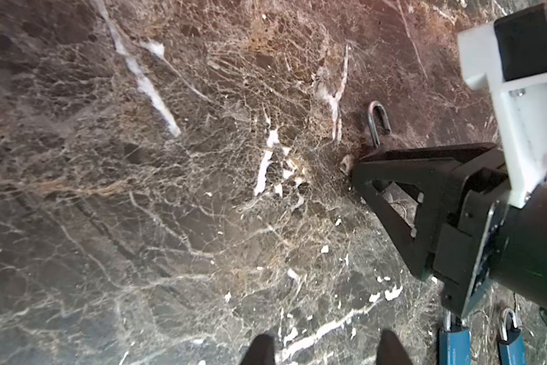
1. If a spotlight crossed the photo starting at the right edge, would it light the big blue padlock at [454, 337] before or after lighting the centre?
before
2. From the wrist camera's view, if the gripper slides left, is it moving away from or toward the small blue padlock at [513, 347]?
away from
